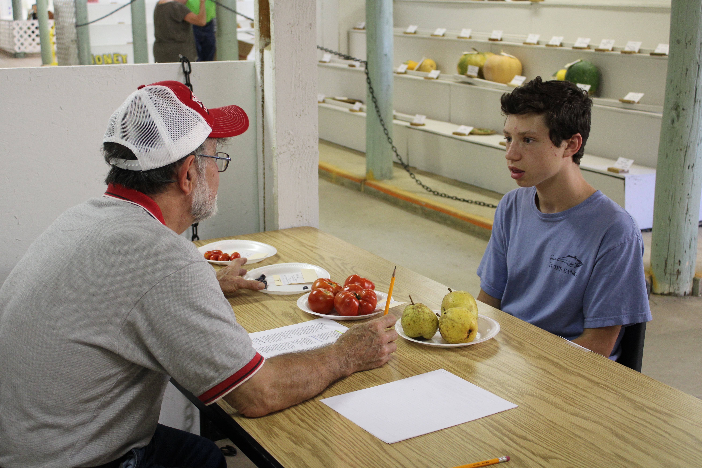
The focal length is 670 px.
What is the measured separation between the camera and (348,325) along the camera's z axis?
2.05 m

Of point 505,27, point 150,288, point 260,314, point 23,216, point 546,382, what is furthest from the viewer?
point 505,27

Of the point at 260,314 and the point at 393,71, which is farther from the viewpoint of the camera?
the point at 393,71

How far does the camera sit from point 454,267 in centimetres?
519

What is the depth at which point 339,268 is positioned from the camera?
101 inches

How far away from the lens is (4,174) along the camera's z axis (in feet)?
9.07

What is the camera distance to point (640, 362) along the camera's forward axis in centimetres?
213

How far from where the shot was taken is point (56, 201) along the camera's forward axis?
2.90 m

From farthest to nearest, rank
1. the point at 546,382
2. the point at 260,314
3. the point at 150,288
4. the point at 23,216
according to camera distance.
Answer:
1. the point at 23,216
2. the point at 260,314
3. the point at 546,382
4. the point at 150,288

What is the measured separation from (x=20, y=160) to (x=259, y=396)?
1857 mm

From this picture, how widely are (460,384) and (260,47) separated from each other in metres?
2.01

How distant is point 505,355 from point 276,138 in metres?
1.62

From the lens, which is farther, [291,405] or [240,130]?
[240,130]

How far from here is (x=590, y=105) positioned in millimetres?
2234

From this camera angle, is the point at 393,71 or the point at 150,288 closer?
the point at 150,288

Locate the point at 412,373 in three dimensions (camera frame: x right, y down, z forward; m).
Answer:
(0.16, 0.37, 1.75)

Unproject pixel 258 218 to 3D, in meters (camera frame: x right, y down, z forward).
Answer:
(-0.49, -0.08, 3.49)

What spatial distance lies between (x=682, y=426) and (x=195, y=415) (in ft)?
7.40

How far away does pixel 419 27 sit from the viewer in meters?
8.71

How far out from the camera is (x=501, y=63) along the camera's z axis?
6840 millimetres

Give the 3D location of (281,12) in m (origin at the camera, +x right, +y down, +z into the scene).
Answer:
(-0.31, -0.97, 2.92)

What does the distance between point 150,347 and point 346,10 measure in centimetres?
898

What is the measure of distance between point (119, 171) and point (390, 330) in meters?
0.83
